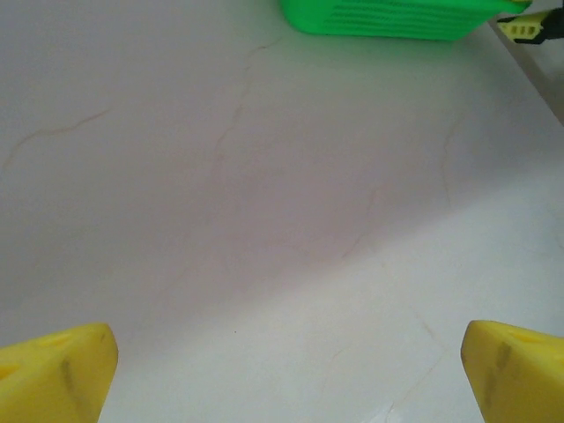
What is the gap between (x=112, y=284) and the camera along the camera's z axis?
10.13 inches

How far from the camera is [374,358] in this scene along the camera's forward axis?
0.302 metres

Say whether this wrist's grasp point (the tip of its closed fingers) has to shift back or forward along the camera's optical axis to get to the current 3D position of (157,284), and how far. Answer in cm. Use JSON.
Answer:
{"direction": "forward", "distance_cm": 17.4}

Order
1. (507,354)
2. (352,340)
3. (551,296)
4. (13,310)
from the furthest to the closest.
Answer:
(551,296), (352,340), (13,310), (507,354)

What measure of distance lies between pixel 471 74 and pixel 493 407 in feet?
1.822

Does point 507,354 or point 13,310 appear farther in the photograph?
point 13,310

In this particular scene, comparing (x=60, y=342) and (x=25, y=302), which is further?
(x=25, y=302)

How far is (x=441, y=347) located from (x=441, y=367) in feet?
0.056

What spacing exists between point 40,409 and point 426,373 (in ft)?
1.056

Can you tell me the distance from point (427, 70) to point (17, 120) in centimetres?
48.7

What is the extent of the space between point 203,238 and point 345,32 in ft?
1.050

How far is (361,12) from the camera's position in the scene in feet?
1.307

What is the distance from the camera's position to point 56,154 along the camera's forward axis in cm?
28.0

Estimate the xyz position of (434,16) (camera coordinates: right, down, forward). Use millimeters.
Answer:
(191, -245, 432)

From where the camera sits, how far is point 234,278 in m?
0.289

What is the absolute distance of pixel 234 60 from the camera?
14.89 inches

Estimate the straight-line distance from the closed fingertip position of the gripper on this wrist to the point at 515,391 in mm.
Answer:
53

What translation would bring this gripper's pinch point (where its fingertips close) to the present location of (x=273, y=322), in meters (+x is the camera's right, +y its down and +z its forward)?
(-0.009, 0.057, 0.192)

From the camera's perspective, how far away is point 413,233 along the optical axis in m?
0.368

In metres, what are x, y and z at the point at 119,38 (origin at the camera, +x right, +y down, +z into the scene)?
(-0.162, -0.171, 0.341)

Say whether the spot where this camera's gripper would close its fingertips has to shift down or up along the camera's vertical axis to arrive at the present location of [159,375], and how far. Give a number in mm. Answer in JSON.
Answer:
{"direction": "down", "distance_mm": 83}

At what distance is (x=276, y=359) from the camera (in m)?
0.275

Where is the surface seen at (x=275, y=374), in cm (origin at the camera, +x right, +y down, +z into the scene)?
(-0.6, 12.9, 27.0)

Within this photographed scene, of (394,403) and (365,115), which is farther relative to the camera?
(365,115)

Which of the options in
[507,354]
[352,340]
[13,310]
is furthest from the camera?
[352,340]

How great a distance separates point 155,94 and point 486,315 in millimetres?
402

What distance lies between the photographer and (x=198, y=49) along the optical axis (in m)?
0.368
